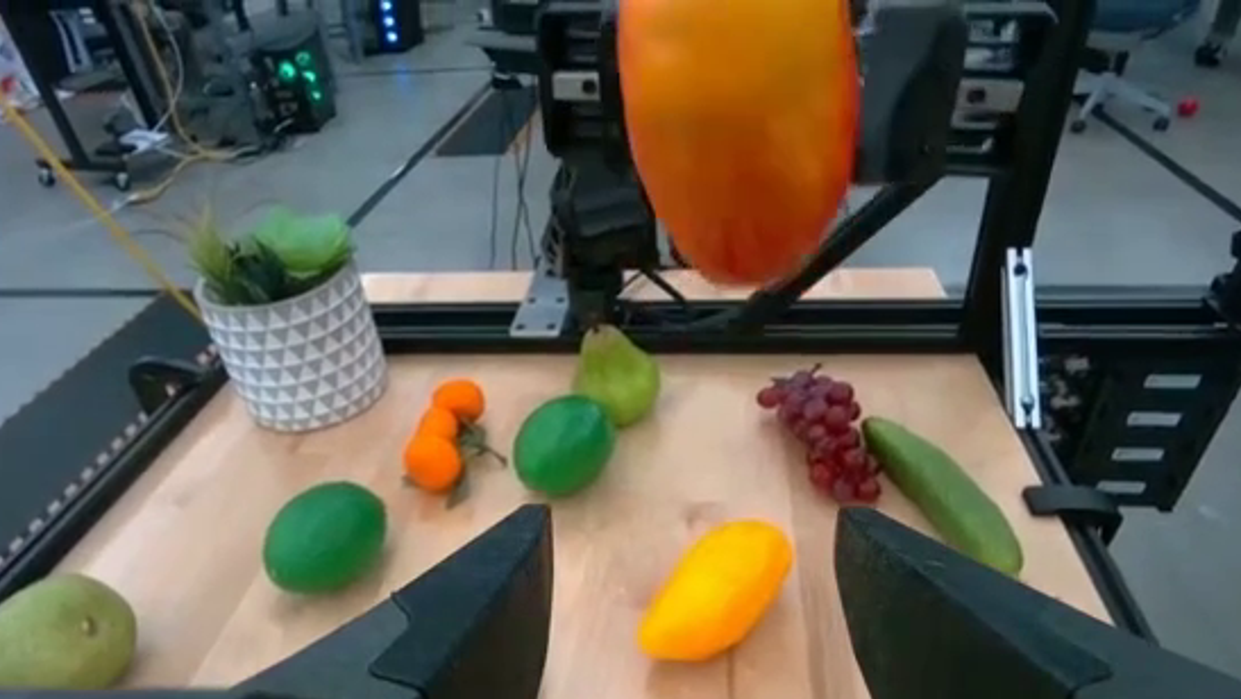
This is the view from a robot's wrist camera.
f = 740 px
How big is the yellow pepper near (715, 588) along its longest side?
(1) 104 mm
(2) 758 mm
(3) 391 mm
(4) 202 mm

(1) 104 mm

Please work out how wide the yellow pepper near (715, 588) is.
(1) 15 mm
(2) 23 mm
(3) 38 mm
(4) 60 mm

(4) 60 mm

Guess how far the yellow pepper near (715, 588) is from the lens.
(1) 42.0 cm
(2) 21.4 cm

(1) 42.0 cm

